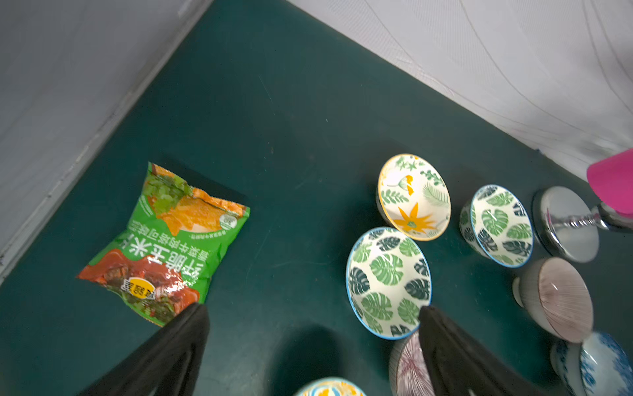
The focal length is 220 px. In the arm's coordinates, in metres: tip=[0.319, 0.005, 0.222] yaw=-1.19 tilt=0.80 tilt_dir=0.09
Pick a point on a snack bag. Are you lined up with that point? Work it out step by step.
Snack bag: pixel (157, 266)
Going straight down, the gripper lands at: (269, 280)
Error right in the picture ~ -0.119 m
Error up in the picture ~ 0.018 m
Picture right, in the arm's axes = (cos(yaw), sin(yaw)) = (cos(-1.19), sin(-1.19)) = (0.372, -0.928)
Picture up, in the arm's axes = (-sin(yaw), cos(yaw)) = (0.928, 0.372)
Move = error right * picture right + error up * picture up = -0.119 * (0.372, -0.928) + 0.018 * (0.928, 0.372) = (-0.028, 0.117) m
New position = tip + move = (0.319, 0.005) + (-0.028, 0.117) = (0.291, 0.122) m
Length of the move = sqrt((-0.028)**2 + 0.117**2) = 0.120 m
Lined up (within 0.02 m)? 0.120 >= 0.02, so no
